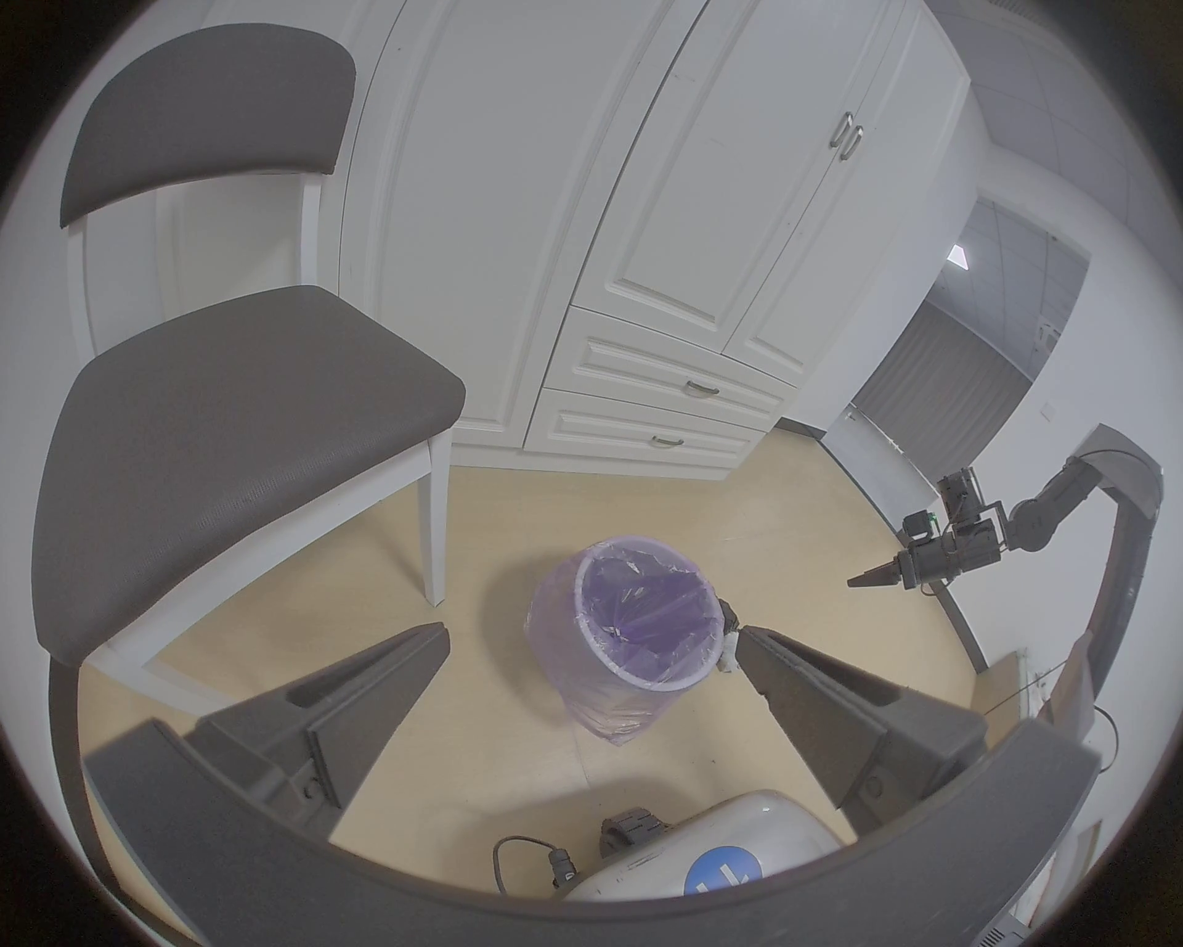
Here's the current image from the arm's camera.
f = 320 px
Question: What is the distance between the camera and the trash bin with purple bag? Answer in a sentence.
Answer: The image puts the trash bin with purple bag at a depth of 46.7 cm.

